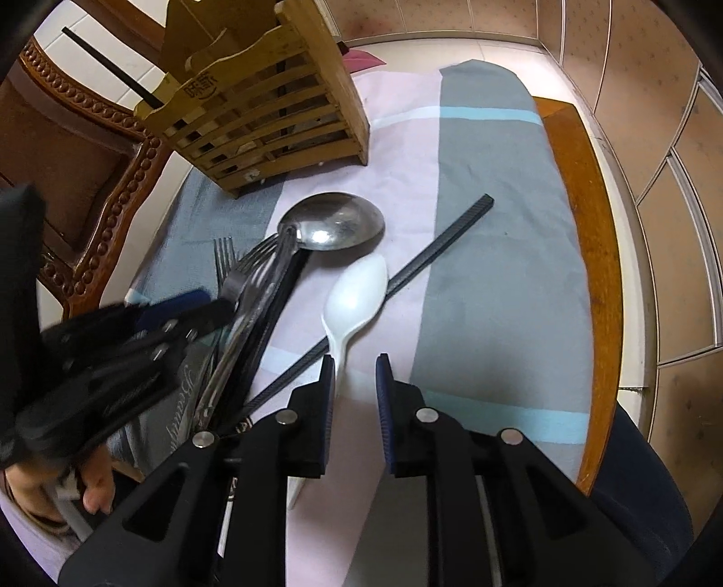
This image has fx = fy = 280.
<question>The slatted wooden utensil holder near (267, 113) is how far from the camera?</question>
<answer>About 14.7 cm from the camera.</answer>
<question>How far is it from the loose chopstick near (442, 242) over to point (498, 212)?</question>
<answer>roughly 3.9 cm</answer>
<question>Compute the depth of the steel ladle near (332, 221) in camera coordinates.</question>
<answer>Roughly 15.8 cm from the viewpoint.</answer>
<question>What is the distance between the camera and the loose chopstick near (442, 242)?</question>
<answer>Around 14.7 cm.</answer>
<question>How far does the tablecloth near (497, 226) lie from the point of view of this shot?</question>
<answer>Roughly 14.0 cm.</answer>
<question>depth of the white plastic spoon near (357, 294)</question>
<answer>About 14.4 cm from the camera.</answer>
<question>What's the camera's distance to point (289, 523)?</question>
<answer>Estimated at 11.6 cm.</answer>
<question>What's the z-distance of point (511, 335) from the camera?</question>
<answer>It's about 11.8 cm away.</answer>
